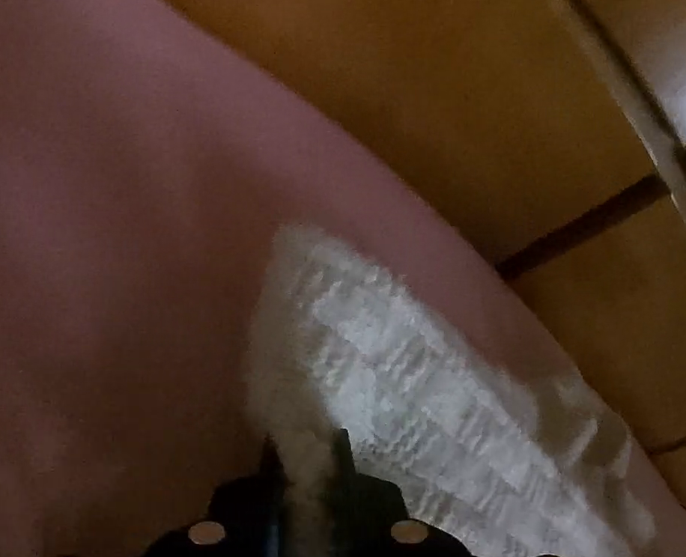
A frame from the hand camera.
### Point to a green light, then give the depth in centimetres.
I don't see a green light.

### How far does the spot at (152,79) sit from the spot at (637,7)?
28.0 centimetres.

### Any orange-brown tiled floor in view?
Yes.

